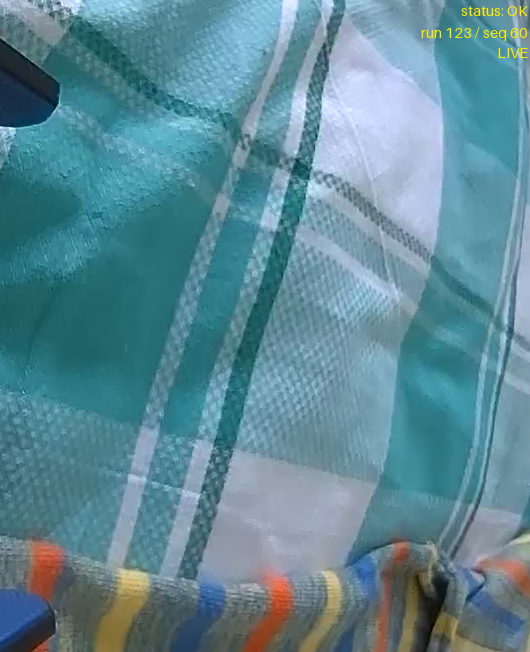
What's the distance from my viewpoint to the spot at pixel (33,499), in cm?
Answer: 13.3 centimeters.
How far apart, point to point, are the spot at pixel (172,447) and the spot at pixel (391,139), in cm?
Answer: 14.8 centimeters.
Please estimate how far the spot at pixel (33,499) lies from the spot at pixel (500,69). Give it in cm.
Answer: 32.6 centimeters.
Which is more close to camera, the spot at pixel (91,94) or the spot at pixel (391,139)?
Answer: The spot at pixel (91,94).
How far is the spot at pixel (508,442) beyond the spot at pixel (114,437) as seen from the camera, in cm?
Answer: 15.9 centimeters.
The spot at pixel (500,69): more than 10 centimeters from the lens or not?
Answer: Yes.
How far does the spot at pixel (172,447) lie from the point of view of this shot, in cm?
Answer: 16.3 centimeters.
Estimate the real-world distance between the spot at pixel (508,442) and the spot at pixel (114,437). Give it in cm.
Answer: 23.6 centimeters.
